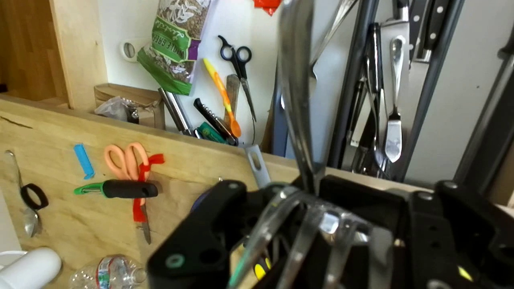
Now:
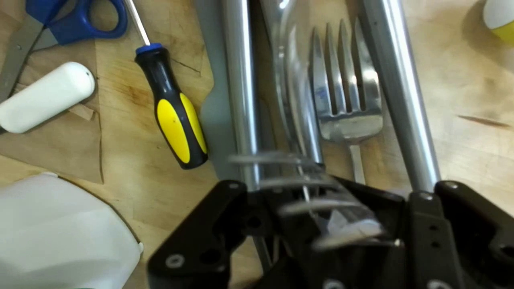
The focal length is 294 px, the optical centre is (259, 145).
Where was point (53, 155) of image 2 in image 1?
hidden
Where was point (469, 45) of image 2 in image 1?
hidden
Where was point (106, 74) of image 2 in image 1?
hidden
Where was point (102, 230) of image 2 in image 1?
out of view
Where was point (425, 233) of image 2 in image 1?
on the gripper
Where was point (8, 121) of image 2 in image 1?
hidden
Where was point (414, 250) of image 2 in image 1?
on the gripper
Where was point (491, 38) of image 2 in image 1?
hidden
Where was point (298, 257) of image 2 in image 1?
on the gripper
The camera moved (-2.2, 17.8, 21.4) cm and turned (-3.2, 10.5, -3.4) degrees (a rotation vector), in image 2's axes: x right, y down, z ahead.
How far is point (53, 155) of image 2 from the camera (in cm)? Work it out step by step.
Match in image 1: hidden, so can't triangulate
Estimated depth ≈ 28.4 cm
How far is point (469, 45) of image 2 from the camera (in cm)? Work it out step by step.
Match in image 1: hidden, so can't triangulate
Estimated depth ≈ 18.1 cm
